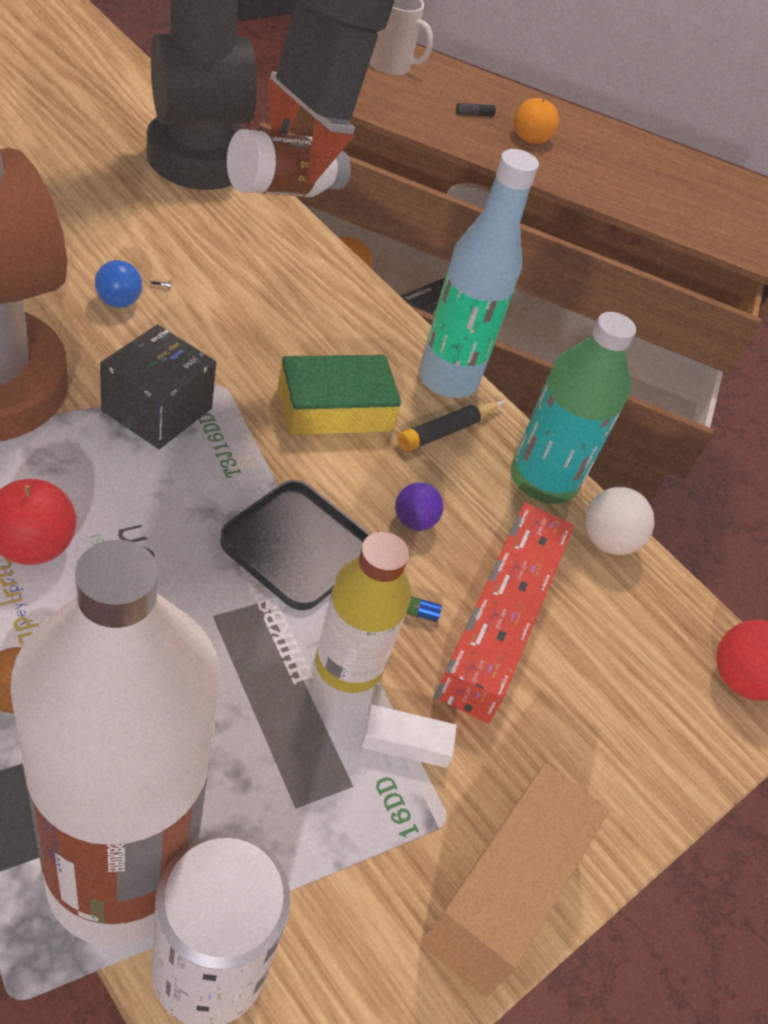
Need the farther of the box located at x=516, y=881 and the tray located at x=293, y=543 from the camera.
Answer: The tray
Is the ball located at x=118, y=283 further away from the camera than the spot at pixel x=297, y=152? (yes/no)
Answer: Yes
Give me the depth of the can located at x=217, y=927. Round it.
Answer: Approximately 0.48 m
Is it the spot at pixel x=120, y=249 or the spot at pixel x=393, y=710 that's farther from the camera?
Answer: The spot at pixel x=120, y=249
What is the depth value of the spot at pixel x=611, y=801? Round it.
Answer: Approximately 0.71 m
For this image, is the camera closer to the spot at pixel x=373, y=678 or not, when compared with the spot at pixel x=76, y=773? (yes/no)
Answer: No
